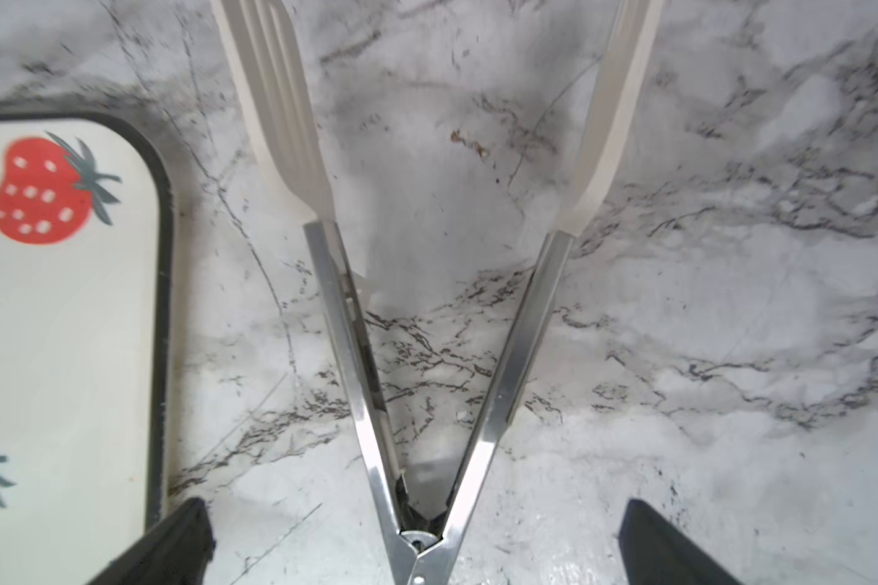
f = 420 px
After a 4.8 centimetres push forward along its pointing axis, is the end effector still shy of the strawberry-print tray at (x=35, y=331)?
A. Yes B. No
A. Yes
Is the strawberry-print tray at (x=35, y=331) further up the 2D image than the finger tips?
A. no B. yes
B. yes
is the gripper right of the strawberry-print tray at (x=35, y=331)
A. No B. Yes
B. Yes
